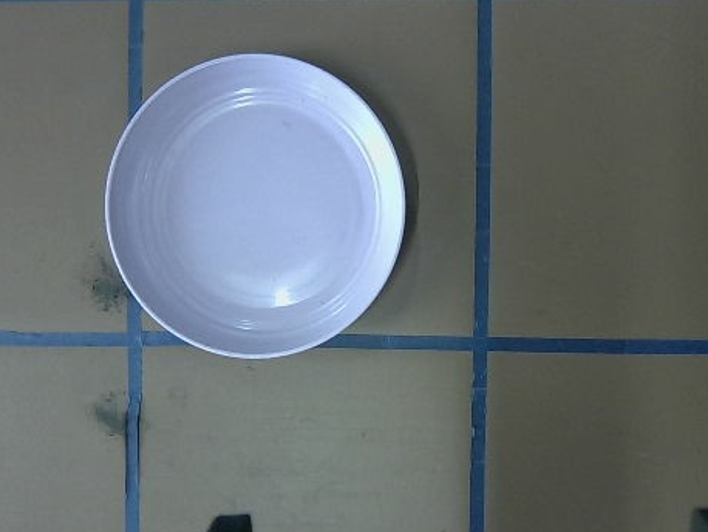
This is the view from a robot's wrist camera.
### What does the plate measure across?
193 mm.

